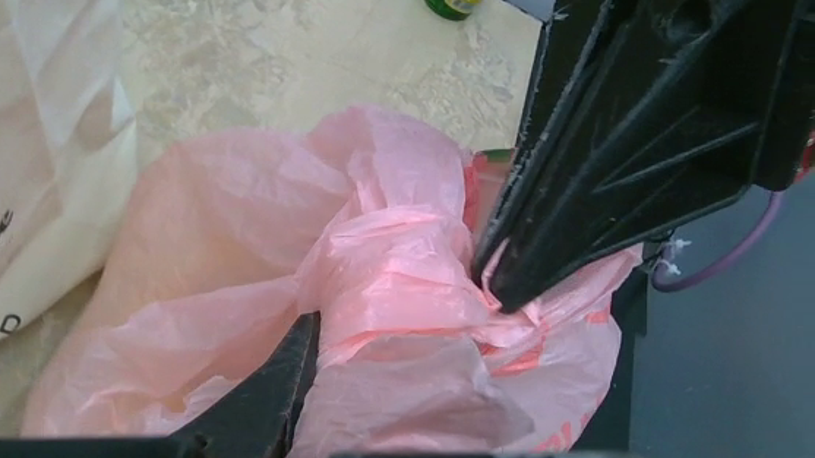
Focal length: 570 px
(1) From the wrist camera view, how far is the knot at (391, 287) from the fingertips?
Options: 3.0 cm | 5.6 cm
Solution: 3.0 cm
